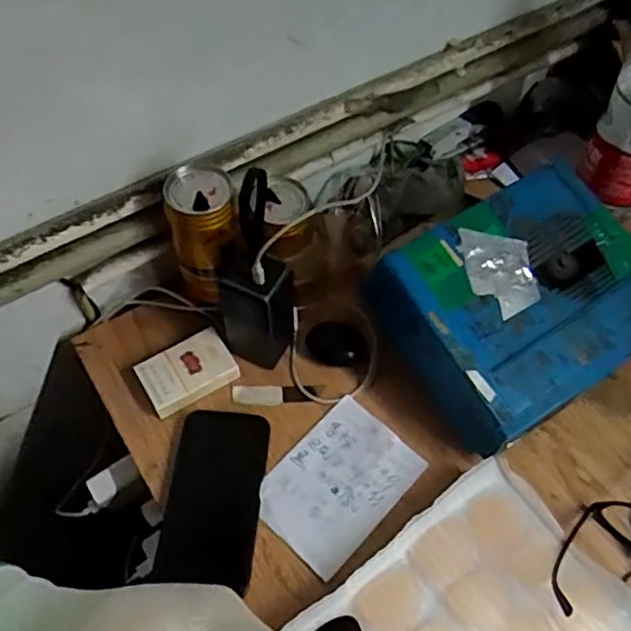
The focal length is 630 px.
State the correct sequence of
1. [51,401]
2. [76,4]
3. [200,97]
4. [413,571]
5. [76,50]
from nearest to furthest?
[76,4] → [76,50] → [413,571] → [200,97] → [51,401]

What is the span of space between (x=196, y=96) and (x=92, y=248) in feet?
0.556

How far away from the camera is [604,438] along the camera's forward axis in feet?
2.037

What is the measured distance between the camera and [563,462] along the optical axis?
607 millimetres

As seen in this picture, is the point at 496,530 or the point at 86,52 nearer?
the point at 86,52

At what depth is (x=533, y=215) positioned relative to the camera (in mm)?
606

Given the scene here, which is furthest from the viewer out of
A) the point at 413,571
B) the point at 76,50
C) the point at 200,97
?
the point at 200,97

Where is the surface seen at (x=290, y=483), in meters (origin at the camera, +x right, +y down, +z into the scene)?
(-0.023, 0.156, 0.587)

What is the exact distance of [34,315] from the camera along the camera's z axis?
0.641 metres

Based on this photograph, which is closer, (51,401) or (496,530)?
(496,530)

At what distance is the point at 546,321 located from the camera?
22.19 inches

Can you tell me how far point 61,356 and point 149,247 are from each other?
22.7 cm

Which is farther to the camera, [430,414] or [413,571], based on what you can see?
[430,414]

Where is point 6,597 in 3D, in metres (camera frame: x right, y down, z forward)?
(-0.126, 0.114, 0.257)

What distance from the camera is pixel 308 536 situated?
56.0 centimetres

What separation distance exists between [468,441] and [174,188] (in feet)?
1.126

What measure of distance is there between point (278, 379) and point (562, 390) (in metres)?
0.273

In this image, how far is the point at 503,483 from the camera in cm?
54.8

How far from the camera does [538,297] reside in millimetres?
574

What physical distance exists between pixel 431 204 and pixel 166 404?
37.6 cm

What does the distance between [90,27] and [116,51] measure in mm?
45

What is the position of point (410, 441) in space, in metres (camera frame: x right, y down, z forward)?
(0.092, 0.122, 0.612)

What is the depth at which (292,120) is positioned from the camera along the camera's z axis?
63.9cm
